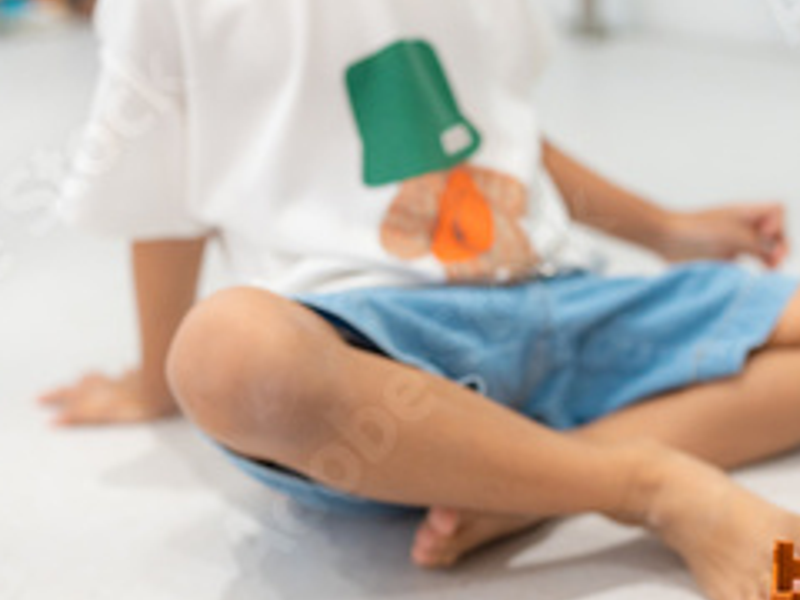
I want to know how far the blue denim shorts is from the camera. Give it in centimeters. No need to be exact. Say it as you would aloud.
one hundred thirty-two centimetres
